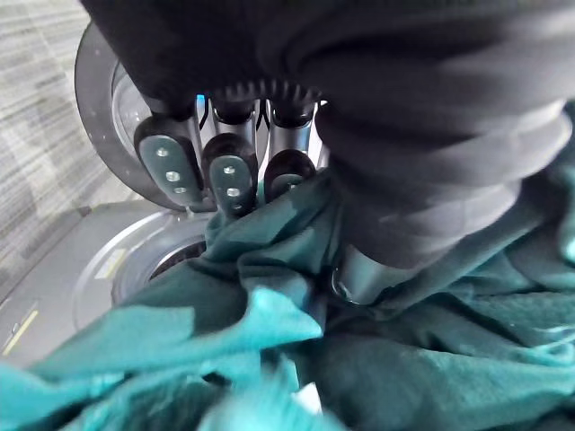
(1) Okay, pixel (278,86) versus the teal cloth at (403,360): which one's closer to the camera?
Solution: pixel (278,86)
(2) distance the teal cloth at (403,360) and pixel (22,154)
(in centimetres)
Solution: roughly 87.1 centimetres
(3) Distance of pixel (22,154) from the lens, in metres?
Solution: roughly 0.617 metres
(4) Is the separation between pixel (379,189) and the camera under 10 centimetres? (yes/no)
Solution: yes
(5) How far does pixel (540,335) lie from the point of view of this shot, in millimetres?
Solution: roughly 80 millimetres
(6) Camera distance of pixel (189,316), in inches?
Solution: roughly 3.6 inches
